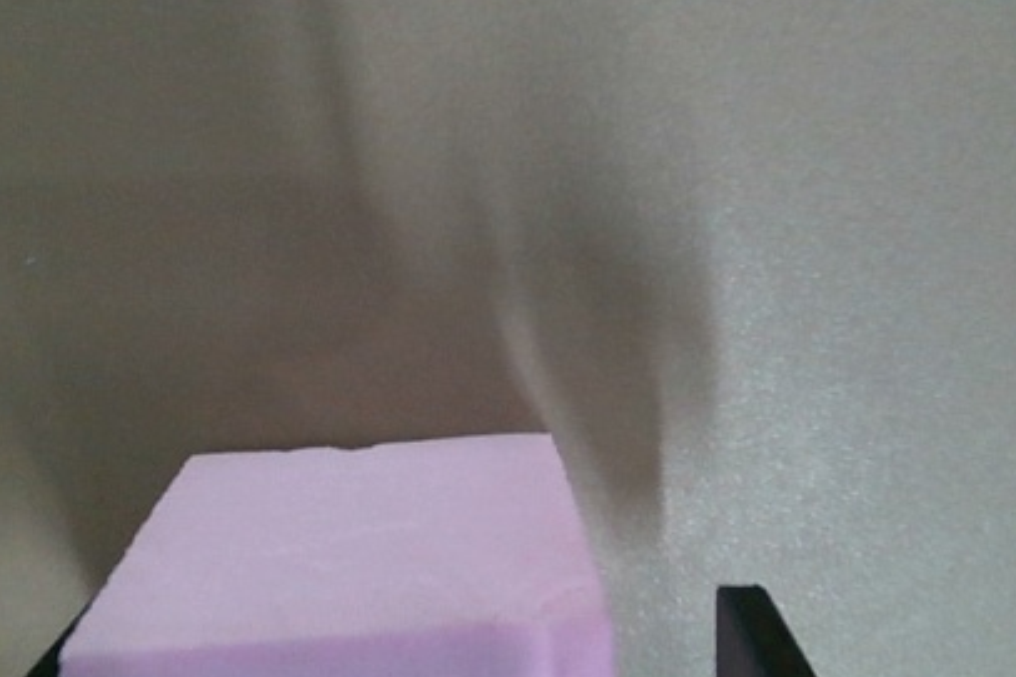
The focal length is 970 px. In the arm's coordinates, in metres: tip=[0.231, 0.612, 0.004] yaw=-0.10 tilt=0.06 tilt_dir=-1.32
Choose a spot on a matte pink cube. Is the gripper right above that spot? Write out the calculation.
Matte pink cube: at (338, 645)
Going straight down, the gripper lands at: (434, 600)
Offset right in the picture ~ -0.009 m
Offset up in the picture ~ 0.025 m, ignoring height (the point only appears below the landing spot because of the viewpoint)
Picture right, in the arm's axes = (cos(yaw), sin(yaw)) = (cos(-0.10), sin(-0.10)) = (0.995, -0.100)
Picture up, in the arm's axes = (-sin(yaw), cos(yaw)) = (0.100, 0.995)
Move = offset right * picture right + offset up * picture up = -0.009 * (0.995, -0.100) + 0.025 * (0.100, 0.995) = (-0.006, 0.026) m
Target = tip + move = (0.231, 0.612) + (-0.006, 0.026) = (0.225, 0.638) m
Distance to move = sqrt((-0.006)**2 + 0.026**2) = 0.027 m
Lined up (within 0.02 m)? 0.027 >= 0.02, so no
